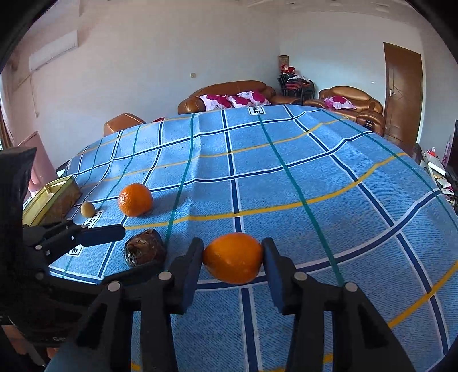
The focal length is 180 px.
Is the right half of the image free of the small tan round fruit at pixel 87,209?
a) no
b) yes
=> b
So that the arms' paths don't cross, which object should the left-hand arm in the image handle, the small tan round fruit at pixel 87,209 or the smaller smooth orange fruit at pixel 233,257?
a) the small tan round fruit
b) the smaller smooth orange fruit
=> a
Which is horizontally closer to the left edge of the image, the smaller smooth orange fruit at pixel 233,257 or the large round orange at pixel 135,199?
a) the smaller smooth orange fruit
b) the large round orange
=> b
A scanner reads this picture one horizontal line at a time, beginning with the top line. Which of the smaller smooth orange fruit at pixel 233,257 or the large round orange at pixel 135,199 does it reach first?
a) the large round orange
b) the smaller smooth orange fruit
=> a
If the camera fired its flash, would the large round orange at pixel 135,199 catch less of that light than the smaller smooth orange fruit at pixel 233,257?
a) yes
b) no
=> a
